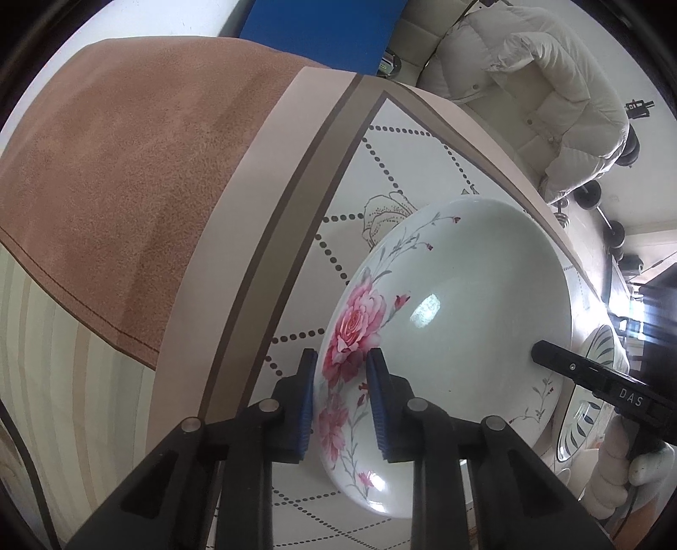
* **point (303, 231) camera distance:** 13.0 cm
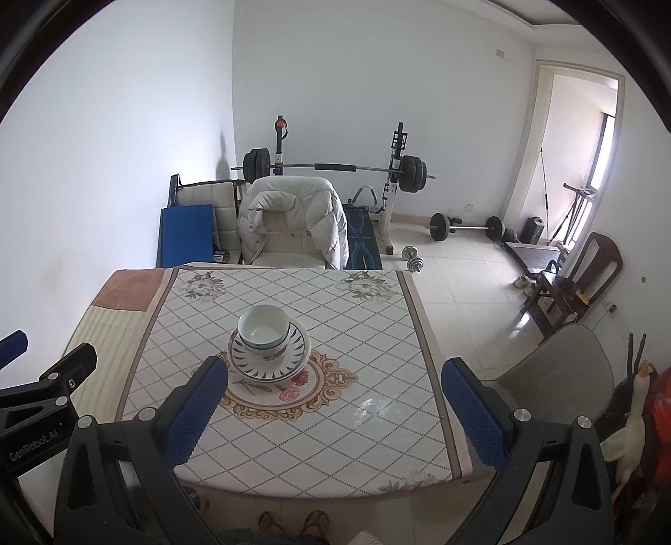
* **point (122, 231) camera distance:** 83.4 cm
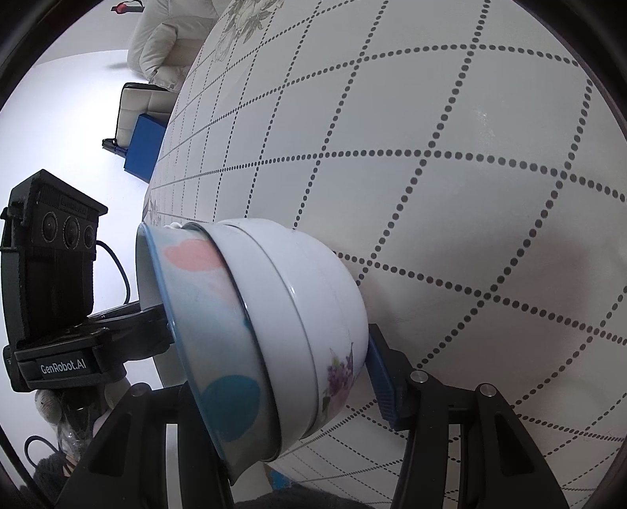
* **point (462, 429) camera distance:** 6.0 cm
